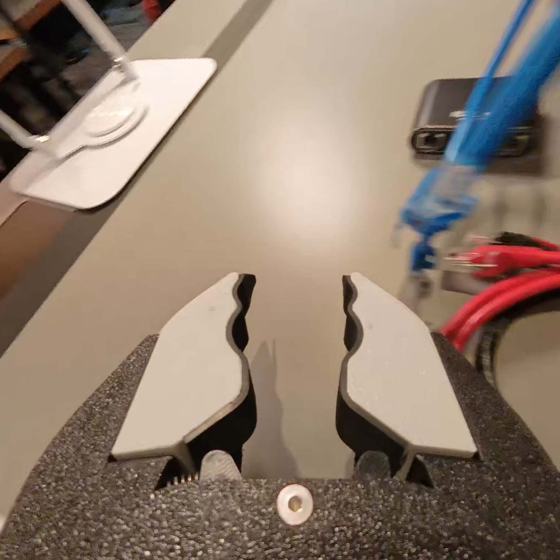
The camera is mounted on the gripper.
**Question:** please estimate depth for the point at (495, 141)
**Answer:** 10.9cm

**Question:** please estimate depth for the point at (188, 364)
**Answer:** 8.1cm

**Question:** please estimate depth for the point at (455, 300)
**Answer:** 16.2cm

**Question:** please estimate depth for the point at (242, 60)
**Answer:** 35.9cm

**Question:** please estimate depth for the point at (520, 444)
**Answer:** 5.7cm

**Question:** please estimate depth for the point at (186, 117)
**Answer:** 33.4cm

